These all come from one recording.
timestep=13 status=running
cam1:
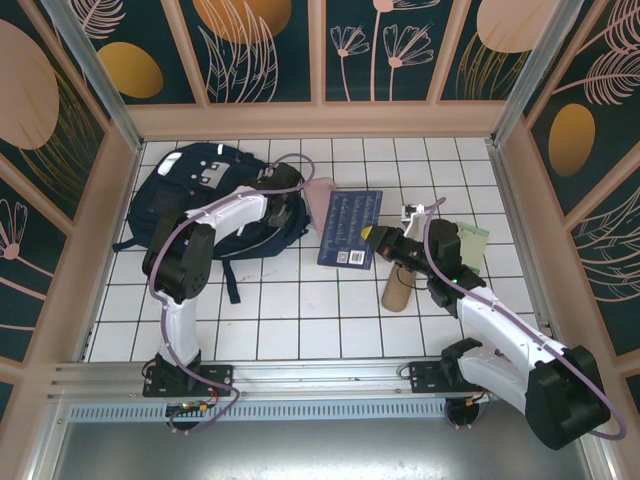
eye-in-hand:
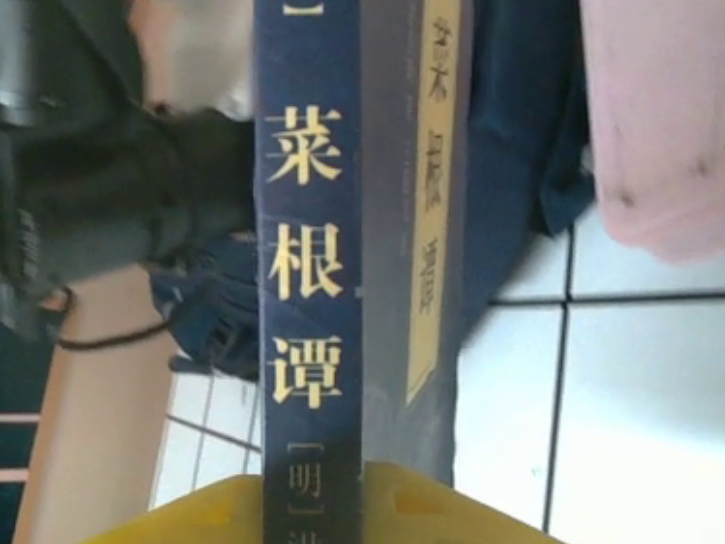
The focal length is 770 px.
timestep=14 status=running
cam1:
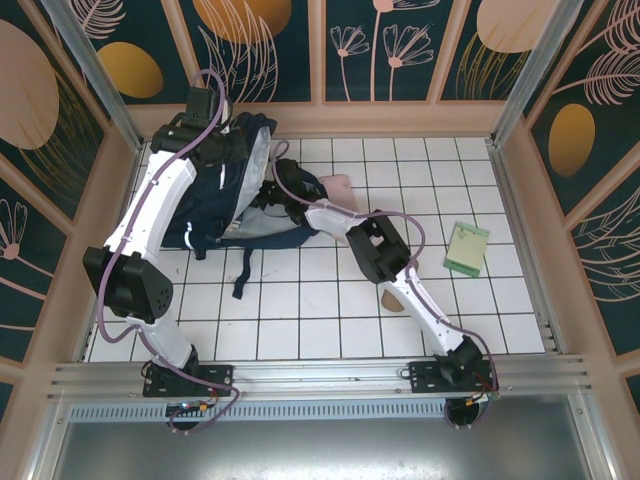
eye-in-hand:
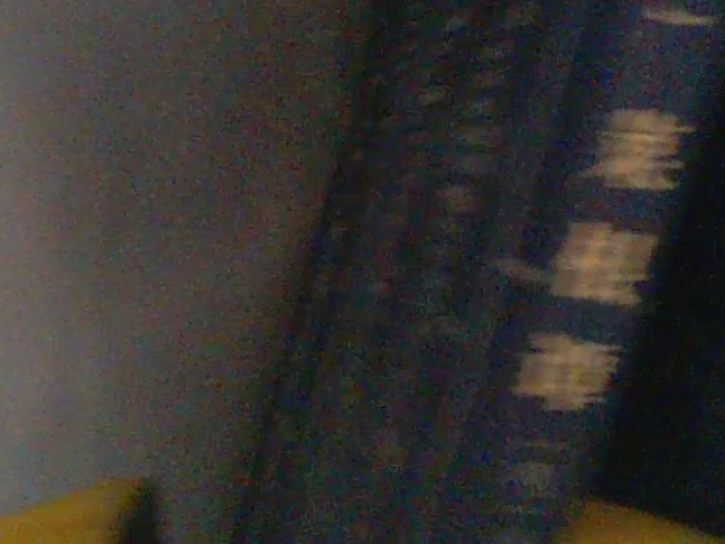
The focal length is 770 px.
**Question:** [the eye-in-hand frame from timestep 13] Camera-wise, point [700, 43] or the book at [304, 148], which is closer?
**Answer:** The book at [304, 148]

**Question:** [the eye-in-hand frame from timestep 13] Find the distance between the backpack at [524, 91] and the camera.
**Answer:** 335 millimetres

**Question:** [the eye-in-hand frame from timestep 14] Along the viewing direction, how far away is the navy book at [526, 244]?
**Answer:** 58 millimetres

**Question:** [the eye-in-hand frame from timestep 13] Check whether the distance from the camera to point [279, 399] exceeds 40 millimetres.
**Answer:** Yes

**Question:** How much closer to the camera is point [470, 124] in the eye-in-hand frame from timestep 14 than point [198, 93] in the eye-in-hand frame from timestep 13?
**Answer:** 242 millimetres

